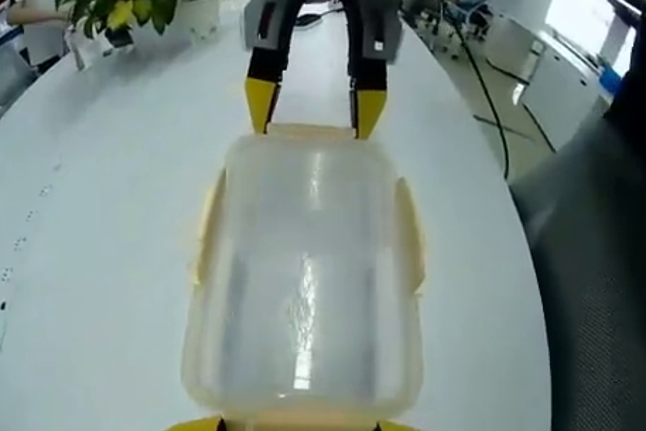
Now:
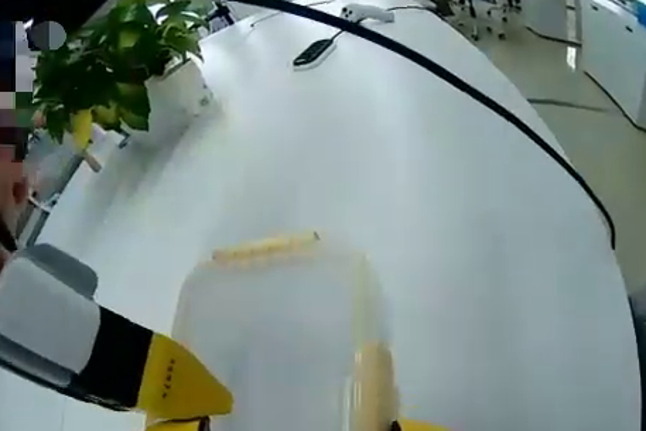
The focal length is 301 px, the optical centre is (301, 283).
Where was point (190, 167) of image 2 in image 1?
[195, 69]
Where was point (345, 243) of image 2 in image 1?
[329, 121]
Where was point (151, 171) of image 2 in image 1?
[151, 69]
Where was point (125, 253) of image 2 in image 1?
[126, 116]
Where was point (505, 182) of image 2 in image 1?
[430, 118]
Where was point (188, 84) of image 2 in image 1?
[206, 11]
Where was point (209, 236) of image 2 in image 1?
[222, 106]
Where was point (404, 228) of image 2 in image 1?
hidden
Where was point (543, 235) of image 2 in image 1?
[451, 144]
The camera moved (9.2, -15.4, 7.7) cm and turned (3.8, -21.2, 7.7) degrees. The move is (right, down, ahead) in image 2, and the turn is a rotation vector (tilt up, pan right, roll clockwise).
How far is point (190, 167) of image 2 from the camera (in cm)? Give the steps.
In image 1: (195, 69)
Lens distortion: too large to triangulate
Estimated depth ≈ 38.6 cm
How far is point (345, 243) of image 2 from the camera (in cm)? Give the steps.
In image 1: (329, 121)
Lens distortion: too large to triangulate
Estimated depth ≈ 22.9 cm
